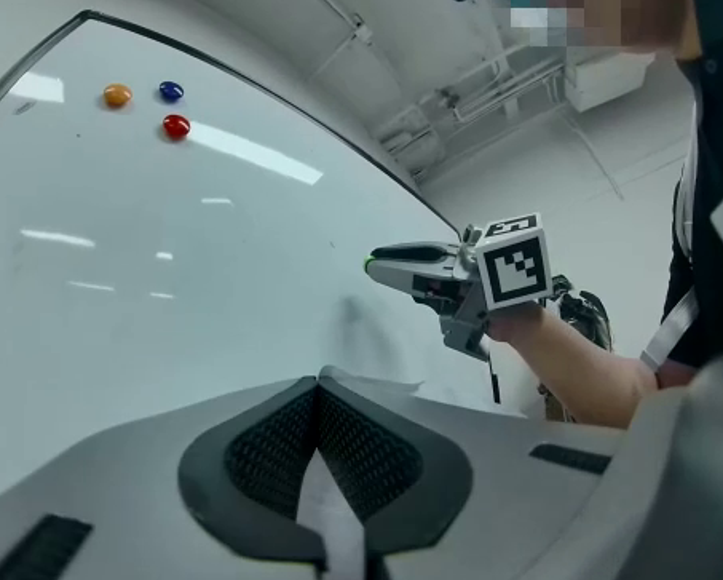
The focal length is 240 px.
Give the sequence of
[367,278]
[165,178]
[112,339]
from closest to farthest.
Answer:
[112,339], [165,178], [367,278]

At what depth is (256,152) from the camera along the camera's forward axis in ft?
0.800

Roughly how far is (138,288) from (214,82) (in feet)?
0.953

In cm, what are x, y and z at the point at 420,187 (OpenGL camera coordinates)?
(70.4, 114.4, -261.1)

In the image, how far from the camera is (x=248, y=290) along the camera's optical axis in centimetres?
20.5

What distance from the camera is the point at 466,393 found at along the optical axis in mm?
612

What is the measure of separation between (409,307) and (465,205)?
92.59 inches

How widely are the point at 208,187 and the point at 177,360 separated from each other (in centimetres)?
16.1

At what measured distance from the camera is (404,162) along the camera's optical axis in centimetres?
224.3

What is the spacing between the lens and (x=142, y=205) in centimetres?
13.6

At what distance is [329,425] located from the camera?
9.8cm

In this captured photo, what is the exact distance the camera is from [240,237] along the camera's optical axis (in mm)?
208

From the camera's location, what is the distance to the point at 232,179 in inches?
8.31

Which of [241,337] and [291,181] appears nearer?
[241,337]

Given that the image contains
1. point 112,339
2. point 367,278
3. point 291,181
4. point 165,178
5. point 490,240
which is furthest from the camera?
point 367,278

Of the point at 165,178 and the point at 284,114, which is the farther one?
the point at 284,114

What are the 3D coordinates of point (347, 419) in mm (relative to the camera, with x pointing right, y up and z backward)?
(-4, -49, -87)

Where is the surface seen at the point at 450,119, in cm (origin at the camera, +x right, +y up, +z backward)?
(86.5, 148.3, -182.9)

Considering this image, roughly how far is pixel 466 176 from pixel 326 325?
2.669m

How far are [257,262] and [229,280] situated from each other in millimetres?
37

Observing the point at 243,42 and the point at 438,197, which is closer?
the point at 243,42

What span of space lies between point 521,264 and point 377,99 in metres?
1.885

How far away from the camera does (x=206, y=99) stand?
196 mm
